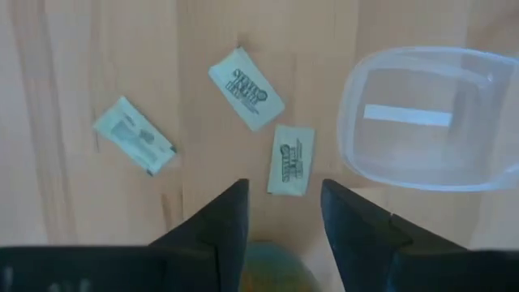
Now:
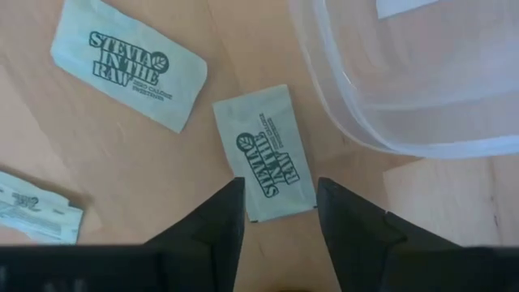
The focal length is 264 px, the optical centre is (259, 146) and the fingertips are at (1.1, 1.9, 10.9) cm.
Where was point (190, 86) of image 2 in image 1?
[271, 112]
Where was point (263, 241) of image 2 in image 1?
[269, 206]
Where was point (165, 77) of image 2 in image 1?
[260, 103]
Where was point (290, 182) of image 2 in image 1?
[297, 178]
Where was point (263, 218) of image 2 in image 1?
[275, 193]
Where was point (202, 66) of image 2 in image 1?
[281, 105]
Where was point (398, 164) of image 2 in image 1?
[360, 186]
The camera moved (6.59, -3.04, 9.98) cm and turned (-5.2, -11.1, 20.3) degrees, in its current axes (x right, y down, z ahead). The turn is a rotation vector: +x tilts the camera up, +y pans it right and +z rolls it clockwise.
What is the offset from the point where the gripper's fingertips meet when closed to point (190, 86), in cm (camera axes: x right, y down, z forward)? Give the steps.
In image 1: (271, 112)
Lens distortion: small
Corrected for the turn = (271, 112) rotated by (5.2, 11.1, -20.3) degrees = (305, 75)
Shift in x = 305 - 190 = 115 px
Pixels from centre = 305 - 259 = 46 px
Depth = (focal length * move right - pixels from centre * move ahead) / shift = (264 * 6.59 - 46 * 9.98) / 115 = (1739.76 - 459.08) / 115 = 1280.68 / 115 = 11.1 cm
Right of the camera = (x - centre x) * depth / focal length = (190 - 259) * 11.1 / 264 = -2.9 cm
Down from the camera = (y - centre y) * depth / focal length = (86 - 146) * 11.1 / 264 = -2.5 cm
From the fingertips = (right, down, depth) - fingertips = (-2.9, -2.5, 11.1) - (1.1, 1.9, 10.9) = (-4.0, -4.4, 0.2) cm
Between the fingers? no
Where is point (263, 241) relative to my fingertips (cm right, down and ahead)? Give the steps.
In image 1: (269, 206)
Lens distortion: small
Corrected for the turn = (269, 206) rotated by (5.2, 11.1, -20.3) degrees = (336, 167)
Shift in y = 167 - 241 = -74 px
Pixels from centre = 167 - 146 = 21 px
Depth = (focal length * move down - pixels from centre * move ahead) / shift = (264 * (-3.04) - 21 * 9.98) / (-74) = (-802.56 - 209.58) / (-74) = -1012.14 / (-74) = 13.7 cm
Right of the camera = (x - centre x) * depth / focal length = (263 - 259) * 13.7 / 264 = 0.2 cm
Down from the camera = (y - centre y) * depth / focal length = (241 - 146) * 13.7 / 264 = 4.9 cm
From the fingertips = (right, down, depth) - fingertips = (0.2, 4.9, 13.7) - (1.1, 1.9, 10.9) = (-0.9, 3.0, 2.8) cm
Between the fingers? no
